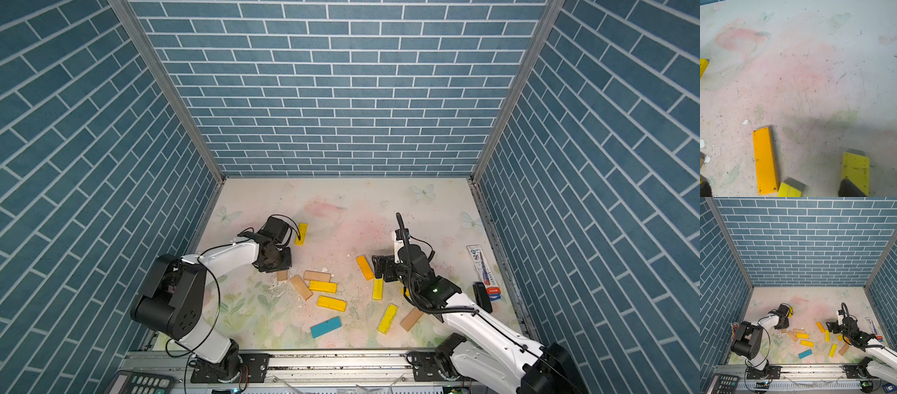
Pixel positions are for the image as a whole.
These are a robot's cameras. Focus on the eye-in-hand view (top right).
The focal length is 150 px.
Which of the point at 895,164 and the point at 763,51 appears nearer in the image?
the point at 895,164

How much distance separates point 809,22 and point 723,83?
0.801ft

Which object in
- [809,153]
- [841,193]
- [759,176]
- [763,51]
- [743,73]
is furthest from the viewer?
[763,51]

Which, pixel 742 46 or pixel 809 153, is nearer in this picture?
pixel 809 153

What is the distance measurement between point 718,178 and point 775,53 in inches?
10.33

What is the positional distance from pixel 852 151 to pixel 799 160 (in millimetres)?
75

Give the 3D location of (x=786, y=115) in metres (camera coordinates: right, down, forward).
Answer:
(-0.023, 0.029, 0.259)

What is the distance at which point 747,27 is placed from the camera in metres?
0.40

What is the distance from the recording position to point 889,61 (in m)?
0.28

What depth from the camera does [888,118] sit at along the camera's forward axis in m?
0.24

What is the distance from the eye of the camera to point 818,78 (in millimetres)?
285

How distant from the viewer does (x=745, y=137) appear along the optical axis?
0.25 metres

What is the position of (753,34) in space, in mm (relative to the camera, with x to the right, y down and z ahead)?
(-123, -159, 377)

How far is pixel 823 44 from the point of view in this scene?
321mm

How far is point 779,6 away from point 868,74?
29.9 cm

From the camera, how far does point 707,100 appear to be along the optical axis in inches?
11.87

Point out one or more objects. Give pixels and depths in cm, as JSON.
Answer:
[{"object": "orange block", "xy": [765, 161], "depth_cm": 21.3}]

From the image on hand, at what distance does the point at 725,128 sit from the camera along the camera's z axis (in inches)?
10.40
